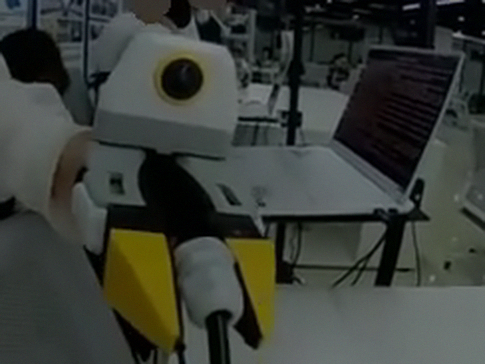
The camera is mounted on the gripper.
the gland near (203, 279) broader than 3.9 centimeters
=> No.
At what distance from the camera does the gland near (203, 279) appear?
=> Depth: 13.6 centimeters.
